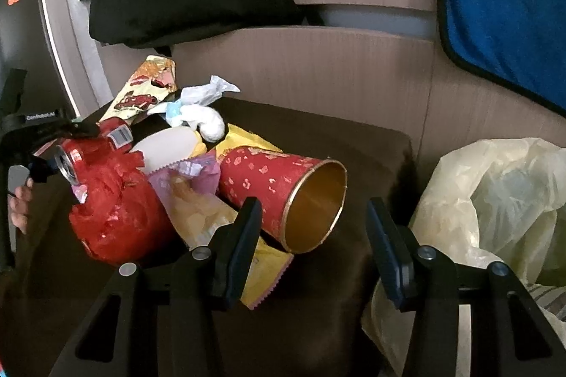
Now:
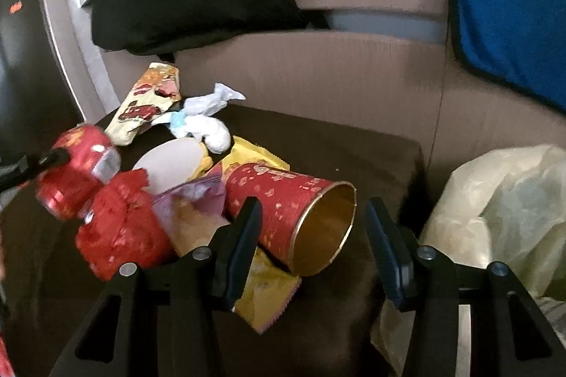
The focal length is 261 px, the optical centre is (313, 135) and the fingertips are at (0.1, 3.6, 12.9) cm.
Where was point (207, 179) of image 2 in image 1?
[202, 158]
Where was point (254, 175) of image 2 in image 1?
[248, 155]
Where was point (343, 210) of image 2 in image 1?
[334, 192]
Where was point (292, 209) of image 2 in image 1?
[284, 183]
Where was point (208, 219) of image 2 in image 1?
[203, 197]
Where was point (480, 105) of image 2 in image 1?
[467, 98]
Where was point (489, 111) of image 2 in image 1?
[477, 104]
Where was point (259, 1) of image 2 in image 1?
out of view
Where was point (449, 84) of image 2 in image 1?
[438, 78]
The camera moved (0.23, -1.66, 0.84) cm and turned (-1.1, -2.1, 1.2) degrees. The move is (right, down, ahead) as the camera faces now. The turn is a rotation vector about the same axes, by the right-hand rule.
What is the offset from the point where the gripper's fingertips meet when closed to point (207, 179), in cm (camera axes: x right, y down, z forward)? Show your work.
In image 1: (202, 158)
Lens distortion: too large to triangulate
Depth ≈ 17.4 cm
Right of the camera ≈ -7.6 cm
Down from the camera ≈ 3.1 cm
From the fingertips = (right, down, depth) − fingertips = (-7.6, 3.1, 17.4) − (0.1, 3.6, 12.9) = (-7.7, -0.5, 4.5) cm
Between the fingers? no
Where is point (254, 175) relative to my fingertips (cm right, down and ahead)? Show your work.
In image 1: (248, 155)
Lens distortion: small
With the camera's turn undone = (248, 155) rotated by (1.1, 2.1, -1.2) degrees = (259, 151)
Disparity in y = 151 − 175 = -24 px
Pixels from centre = 151 − 135 = 16 px
Depth = (focal length × move down − pixels from centre × move ahead) / disparity = (261 × (-1.66) − 16 × 0.84) / (-24) = (-433.26 − 13.44) / (-24) = -446.7 / (-24) = 18.6 cm
Right of the camera ≈ -4.4 cm
Down from the camera ≈ 2.9 cm
From the fingertips = (right, down, depth) − fingertips = (-4.4, 2.9, 18.6) − (0.1, 3.6, 12.9) = (-4.5, -0.7, 5.7) cm
Between the fingers? no
